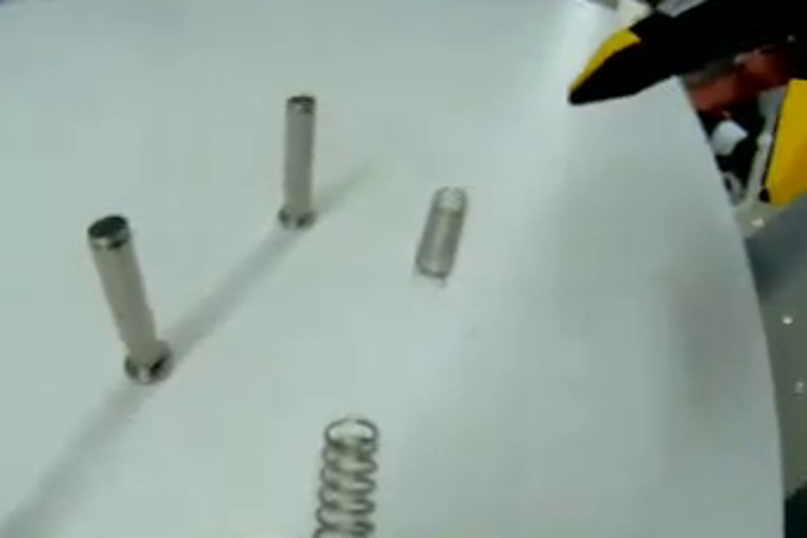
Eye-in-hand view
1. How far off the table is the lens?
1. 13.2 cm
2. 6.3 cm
1
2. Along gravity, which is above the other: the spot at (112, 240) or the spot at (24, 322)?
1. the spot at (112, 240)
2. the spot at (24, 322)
1
